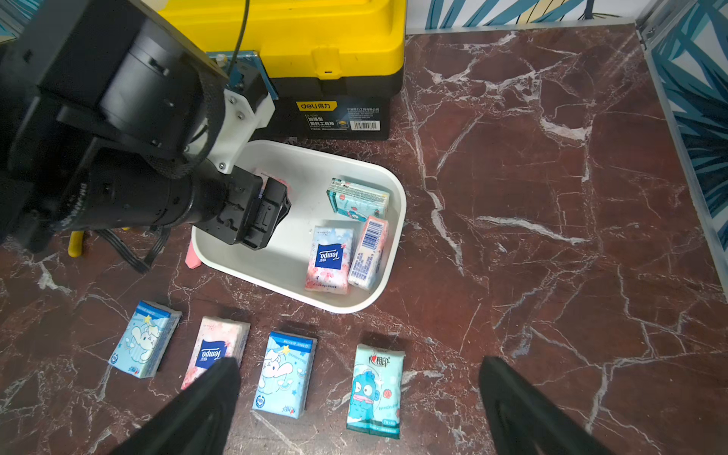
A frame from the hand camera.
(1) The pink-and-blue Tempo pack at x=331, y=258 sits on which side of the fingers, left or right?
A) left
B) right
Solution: A)
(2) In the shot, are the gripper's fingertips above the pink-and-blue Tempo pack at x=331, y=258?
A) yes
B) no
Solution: B)
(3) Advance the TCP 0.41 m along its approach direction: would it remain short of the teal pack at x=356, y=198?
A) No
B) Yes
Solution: A)
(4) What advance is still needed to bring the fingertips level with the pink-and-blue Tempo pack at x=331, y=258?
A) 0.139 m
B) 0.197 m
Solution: B)
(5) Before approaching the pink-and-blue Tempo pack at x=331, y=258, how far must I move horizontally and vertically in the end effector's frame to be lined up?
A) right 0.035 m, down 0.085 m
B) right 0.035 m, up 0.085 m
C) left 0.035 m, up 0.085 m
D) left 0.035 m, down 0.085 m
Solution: D)
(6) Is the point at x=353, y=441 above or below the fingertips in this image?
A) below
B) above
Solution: A)
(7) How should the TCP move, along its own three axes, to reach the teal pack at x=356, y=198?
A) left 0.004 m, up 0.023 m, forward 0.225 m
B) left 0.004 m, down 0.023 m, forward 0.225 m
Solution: B)
